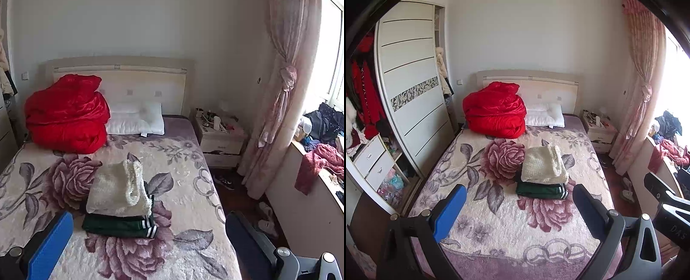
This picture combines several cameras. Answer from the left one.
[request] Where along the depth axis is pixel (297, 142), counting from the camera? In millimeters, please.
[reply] 1479mm
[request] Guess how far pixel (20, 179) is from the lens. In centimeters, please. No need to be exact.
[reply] 92cm
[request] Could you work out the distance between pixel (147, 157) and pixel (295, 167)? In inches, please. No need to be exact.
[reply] 52in
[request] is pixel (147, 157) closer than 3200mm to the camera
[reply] Yep
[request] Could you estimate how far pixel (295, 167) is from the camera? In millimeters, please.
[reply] 1411mm
